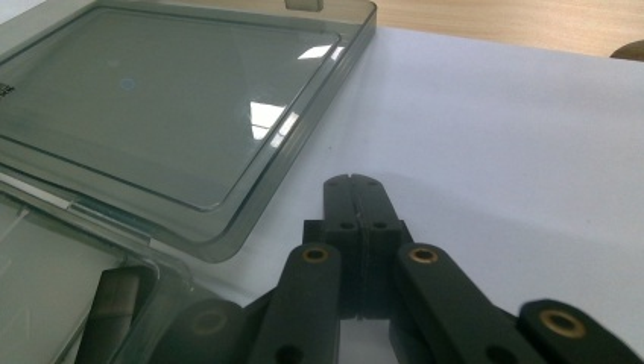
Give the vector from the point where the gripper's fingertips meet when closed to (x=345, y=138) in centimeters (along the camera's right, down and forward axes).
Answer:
(0.1, -2.3, 1.9)

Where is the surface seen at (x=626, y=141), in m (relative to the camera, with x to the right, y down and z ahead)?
(0.103, -0.013, 0.111)

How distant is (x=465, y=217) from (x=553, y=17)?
14.3 cm

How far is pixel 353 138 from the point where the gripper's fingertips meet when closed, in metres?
0.03

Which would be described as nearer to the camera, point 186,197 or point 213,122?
point 186,197

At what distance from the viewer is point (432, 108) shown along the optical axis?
13.2 cm

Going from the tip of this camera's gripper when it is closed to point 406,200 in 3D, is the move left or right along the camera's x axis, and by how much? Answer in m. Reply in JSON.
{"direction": "right", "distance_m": 0.020}

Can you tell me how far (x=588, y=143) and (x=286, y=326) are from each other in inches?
4.78

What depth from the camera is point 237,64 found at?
163 mm

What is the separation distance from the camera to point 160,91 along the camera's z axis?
0.16 m

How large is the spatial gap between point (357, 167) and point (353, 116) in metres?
0.03

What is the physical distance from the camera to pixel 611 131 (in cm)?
11.4

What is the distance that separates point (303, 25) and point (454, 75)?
80 mm

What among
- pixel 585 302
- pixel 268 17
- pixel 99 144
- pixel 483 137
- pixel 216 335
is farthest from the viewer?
pixel 268 17

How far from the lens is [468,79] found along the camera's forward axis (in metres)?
0.14

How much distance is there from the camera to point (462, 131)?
124 mm

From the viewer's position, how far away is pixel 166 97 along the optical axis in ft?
0.52

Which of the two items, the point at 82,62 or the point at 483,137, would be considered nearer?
the point at 483,137

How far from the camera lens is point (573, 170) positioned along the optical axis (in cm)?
10.9

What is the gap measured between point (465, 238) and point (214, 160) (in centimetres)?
9.7

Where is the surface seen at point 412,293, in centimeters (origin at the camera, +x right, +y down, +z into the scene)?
(1.7, 2.1, 6.1)

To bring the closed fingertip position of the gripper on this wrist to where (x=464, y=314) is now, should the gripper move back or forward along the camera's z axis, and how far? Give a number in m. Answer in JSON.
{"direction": "back", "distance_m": 0.060}

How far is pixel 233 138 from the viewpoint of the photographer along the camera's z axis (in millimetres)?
139

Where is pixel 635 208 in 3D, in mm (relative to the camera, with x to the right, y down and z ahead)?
(96, 8, 100)

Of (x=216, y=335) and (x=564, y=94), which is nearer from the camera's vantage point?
(x=216, y=335)

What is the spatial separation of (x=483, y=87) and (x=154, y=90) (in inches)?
6.02

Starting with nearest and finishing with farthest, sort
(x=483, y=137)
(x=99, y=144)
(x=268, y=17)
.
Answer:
(x=483, y=137), (x=99, y=144), (x=268, y=17)
